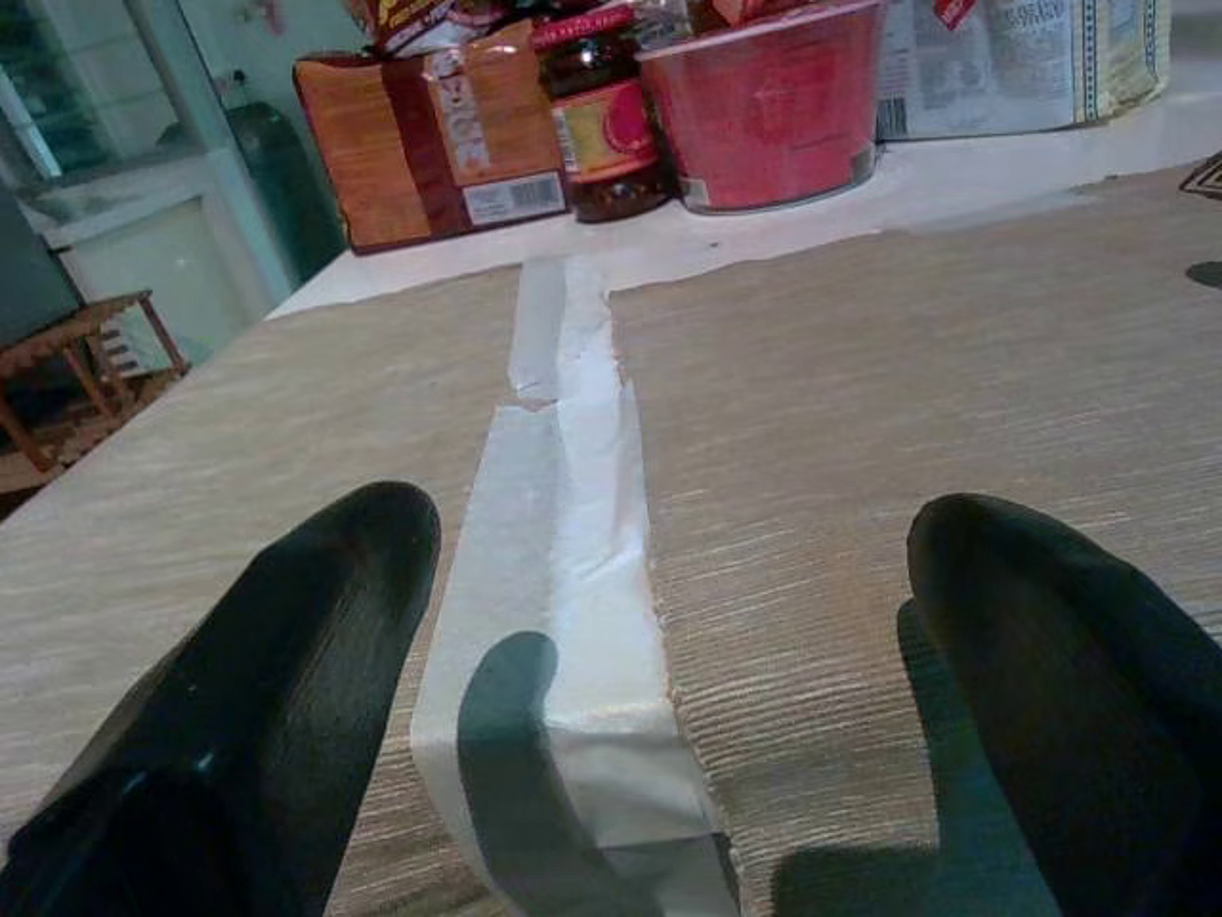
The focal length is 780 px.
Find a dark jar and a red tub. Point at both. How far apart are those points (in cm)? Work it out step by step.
Dark jar: pixel (617, 172), depth: about 44.2 cm
Red tub: pixel (766, 104), depth: about 36.4 cm
Difference across the image: about 7.1 cm
Depth difference = 44.2 - 36.4 = 7.8 cm
Total distance = sqrt(difference across the image^2 + depth difference^2) = sqrt(7.1^2 + 7.8^2) = 10.5 cm
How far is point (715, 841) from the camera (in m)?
0.13
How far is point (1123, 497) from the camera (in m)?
0.14
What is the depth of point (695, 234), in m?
0.39
